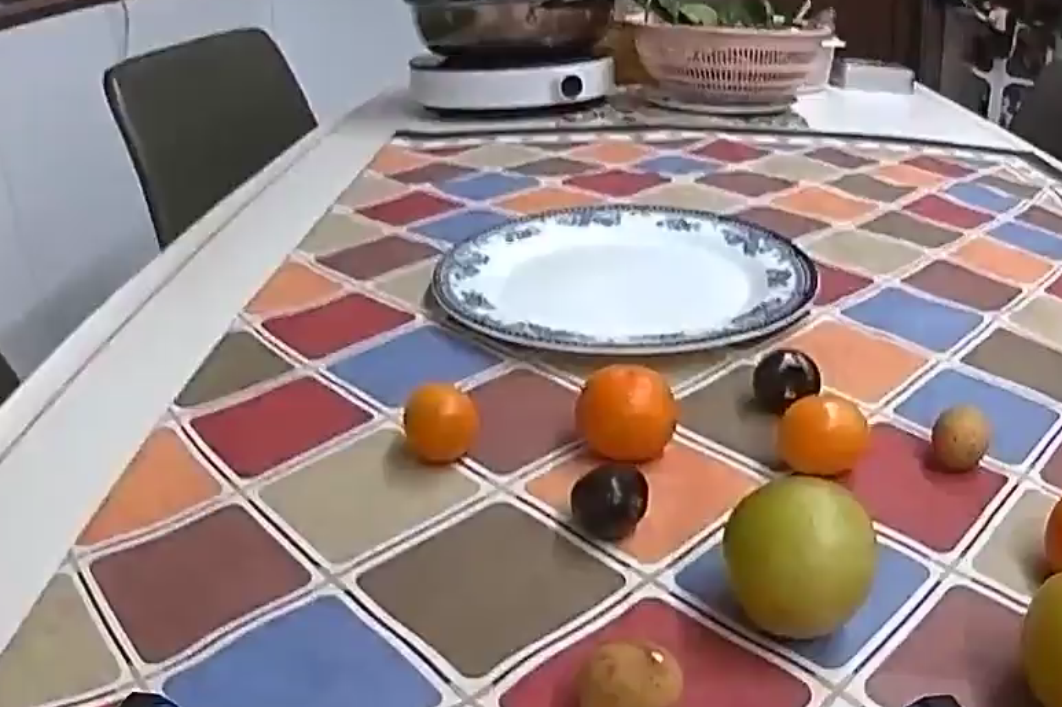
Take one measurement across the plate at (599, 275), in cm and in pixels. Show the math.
Real span ≈ 21.8 cm
Edge pixels: (433, 280), (818, 280)
Apparent span = 818 − 433 = 385 px
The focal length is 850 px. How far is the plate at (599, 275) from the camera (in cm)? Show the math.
Depth = focal length × real span / apparent span = 850 × 21.8 / 385 = 48.1 cm
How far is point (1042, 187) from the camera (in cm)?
68.6
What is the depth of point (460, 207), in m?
0.629
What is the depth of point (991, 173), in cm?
72.2
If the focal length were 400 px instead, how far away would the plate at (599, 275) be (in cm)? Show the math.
Depth = focal length × real span / apparent span = 400 × 21.8 / 385 = 22.6 cm
